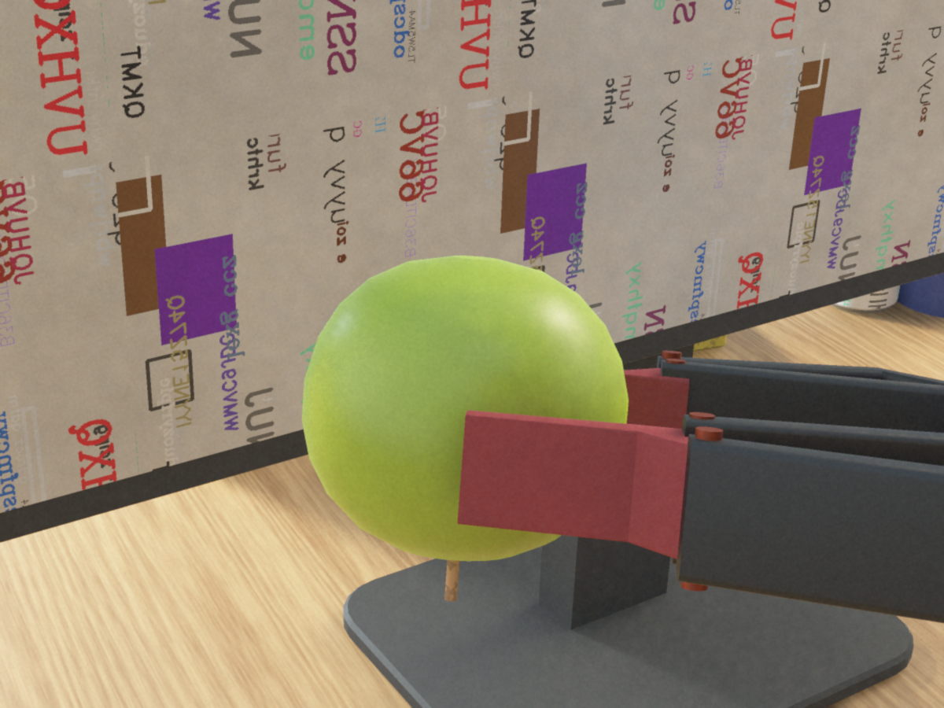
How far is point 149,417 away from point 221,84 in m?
0.112

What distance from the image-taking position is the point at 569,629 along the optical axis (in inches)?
26.43

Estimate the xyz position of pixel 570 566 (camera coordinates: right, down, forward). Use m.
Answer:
(0.043, 0.093, 0.659)

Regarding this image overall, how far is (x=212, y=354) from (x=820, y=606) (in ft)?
1.100

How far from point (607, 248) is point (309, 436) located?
0.980ft

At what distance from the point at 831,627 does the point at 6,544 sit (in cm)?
39.4

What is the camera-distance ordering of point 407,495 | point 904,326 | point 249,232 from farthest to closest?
point 904,326 → point 249,232 → point 407,495

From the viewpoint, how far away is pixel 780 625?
679mm

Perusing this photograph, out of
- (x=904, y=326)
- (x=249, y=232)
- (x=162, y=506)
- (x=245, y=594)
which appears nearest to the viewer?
(x=249, y=232)

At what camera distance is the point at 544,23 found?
20.34 inches

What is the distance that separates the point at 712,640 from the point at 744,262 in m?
0.171

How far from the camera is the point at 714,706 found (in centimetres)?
62.8

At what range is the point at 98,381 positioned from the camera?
0.477 metres

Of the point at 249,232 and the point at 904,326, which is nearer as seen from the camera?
the point at 249,232

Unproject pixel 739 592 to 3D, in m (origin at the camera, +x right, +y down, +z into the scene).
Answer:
(0.125, 0.111, 0.700)

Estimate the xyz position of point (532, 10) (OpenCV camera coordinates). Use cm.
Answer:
(2.1, -11.7, 51.2)

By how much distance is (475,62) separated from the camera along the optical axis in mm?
507

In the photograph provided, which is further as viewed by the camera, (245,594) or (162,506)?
(162,506)

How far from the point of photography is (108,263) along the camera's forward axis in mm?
463

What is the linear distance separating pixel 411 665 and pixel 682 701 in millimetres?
116

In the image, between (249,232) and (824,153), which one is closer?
(249,232)

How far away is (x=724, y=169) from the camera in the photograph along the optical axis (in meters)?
0.593

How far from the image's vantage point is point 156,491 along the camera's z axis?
0.507 metres
